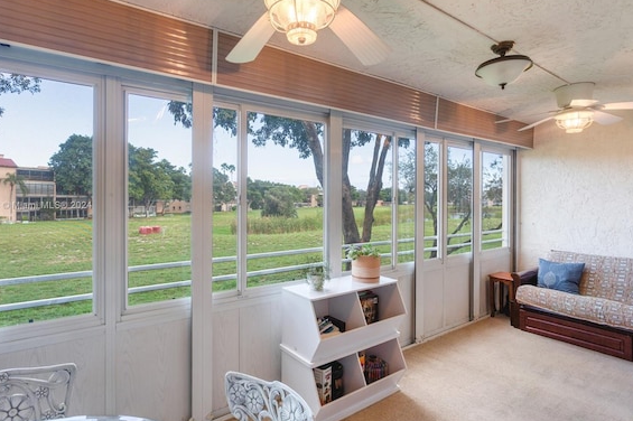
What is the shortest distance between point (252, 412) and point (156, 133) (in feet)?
5.52

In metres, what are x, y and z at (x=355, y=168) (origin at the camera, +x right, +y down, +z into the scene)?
(0.36, -0.39, 3.11)

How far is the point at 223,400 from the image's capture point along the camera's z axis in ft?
7.46

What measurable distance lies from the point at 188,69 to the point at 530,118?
13.8ft

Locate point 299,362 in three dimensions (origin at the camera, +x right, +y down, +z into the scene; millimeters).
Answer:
(-117, 1037, 2276)

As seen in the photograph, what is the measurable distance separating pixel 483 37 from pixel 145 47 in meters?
2.07

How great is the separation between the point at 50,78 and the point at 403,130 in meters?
2.88

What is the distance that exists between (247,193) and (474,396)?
2293 mm

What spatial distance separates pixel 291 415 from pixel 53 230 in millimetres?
1616

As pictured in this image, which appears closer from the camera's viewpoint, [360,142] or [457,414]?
[457,414]

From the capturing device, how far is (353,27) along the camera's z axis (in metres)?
1.34

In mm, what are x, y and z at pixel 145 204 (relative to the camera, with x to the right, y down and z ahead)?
(-1066, -38, 2026)

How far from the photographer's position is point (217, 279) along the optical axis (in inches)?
91.6

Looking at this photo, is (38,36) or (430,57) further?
(430,57)

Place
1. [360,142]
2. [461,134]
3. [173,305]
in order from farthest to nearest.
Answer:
[461,134]
[360,142]
[173,305]

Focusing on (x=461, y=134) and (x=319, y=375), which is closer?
(x=319, y=375)

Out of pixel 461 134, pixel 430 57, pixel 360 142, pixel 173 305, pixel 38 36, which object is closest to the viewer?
pixel 38 36

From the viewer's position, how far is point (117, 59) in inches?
67.3

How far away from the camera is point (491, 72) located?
2.27m

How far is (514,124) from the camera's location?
4.38 m

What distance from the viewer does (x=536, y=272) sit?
167 inches

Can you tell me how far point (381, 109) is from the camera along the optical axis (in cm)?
294

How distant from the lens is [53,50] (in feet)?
5.07
